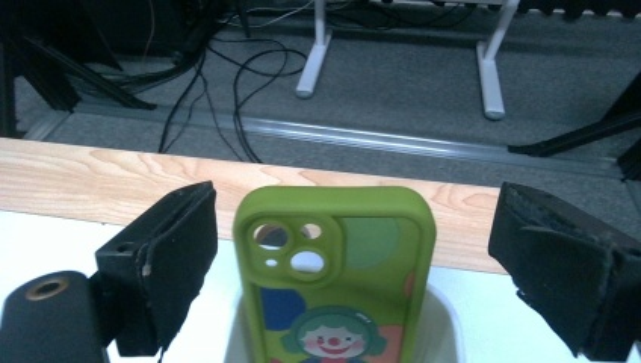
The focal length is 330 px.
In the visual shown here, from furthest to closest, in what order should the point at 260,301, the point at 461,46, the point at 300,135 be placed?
the point at 461,46 > the point at 300,135 > the point at 260,301

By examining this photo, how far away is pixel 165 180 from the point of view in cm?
33.2

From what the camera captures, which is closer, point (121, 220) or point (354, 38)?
point (121, 220)

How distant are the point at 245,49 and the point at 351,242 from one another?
162.4 centimetres

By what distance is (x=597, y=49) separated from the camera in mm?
1515

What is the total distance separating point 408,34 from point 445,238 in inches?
61.64

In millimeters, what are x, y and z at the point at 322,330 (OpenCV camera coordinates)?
(1, 69, 150)

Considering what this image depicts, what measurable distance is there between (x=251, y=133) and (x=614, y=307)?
4.112 ft

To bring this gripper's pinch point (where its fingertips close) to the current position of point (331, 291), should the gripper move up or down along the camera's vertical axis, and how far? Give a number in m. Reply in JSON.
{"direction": "down", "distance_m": 0.040}

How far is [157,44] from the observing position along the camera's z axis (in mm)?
1368

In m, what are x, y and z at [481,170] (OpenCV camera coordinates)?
(0.557, -0.035, 1.127)

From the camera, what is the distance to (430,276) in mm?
249

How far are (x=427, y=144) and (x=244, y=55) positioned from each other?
94.1cm

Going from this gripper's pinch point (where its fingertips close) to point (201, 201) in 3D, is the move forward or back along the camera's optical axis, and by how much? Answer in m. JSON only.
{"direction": "back", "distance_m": 0.028}

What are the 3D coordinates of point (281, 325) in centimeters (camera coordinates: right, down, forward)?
(-1.7, 6.6, 14.9)

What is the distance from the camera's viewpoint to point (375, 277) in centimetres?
13.3

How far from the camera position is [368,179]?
331 millimetres

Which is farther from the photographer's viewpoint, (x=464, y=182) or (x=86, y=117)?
(x=86, y=117)

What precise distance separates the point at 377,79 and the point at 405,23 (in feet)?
1.53

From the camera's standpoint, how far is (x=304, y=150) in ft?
3.94

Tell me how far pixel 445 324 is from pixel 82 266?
26.8 cm

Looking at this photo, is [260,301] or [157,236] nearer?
[157,236]

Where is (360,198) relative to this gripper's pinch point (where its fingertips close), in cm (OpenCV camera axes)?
(0.6, 0.0, 0.6)

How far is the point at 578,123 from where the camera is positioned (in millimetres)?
1258

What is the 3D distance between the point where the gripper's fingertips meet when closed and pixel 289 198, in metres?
0.02

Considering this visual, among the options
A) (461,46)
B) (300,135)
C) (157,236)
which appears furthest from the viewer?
(461,46)

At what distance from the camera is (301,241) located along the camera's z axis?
0.12 meters
